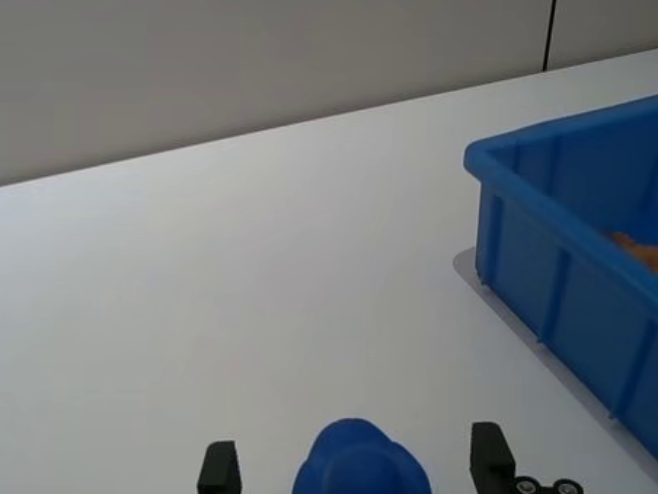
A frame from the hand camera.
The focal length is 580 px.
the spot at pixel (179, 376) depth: 10 in
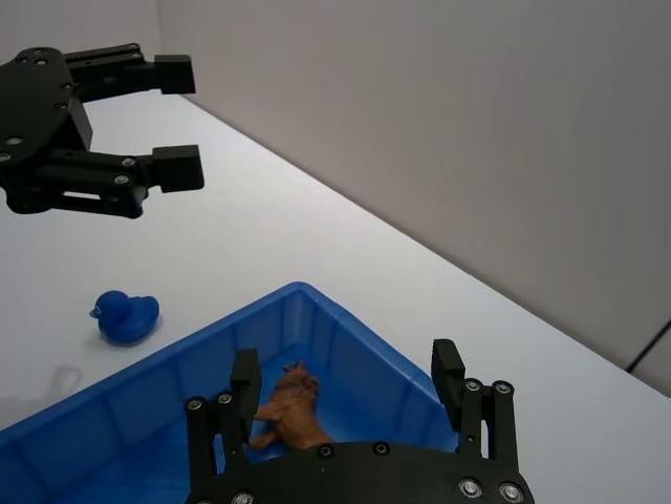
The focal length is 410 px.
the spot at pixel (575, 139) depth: 15 in
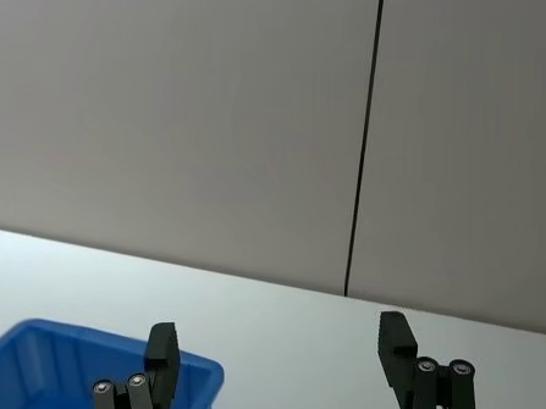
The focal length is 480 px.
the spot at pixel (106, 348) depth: 14 in
